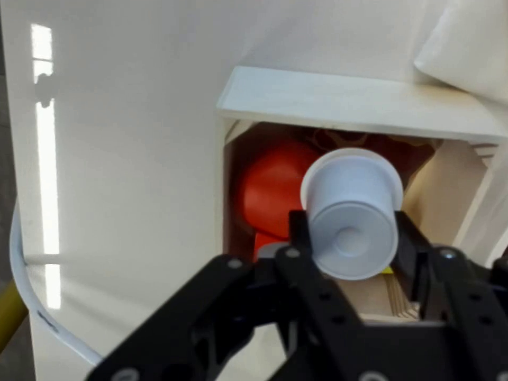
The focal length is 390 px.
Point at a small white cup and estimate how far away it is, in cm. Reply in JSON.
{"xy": [350, 188], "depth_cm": 15.8}
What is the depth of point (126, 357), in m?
0.083
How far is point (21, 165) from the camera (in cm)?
27.2
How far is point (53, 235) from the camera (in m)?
0.308
